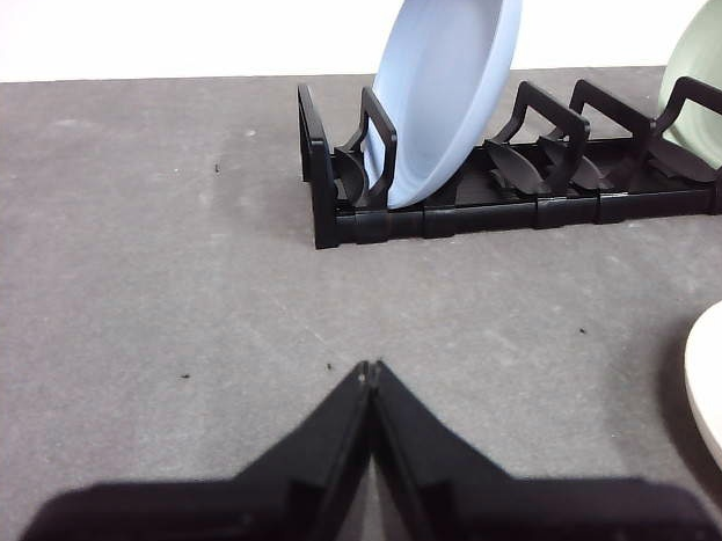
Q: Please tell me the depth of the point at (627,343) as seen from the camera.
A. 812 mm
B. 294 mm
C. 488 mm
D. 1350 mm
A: B
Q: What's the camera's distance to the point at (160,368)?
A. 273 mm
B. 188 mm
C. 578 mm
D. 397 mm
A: A
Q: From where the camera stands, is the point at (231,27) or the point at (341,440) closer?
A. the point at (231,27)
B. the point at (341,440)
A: B
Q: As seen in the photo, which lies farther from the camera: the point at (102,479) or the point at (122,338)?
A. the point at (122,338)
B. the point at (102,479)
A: A
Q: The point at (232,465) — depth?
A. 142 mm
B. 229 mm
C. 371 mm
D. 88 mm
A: B
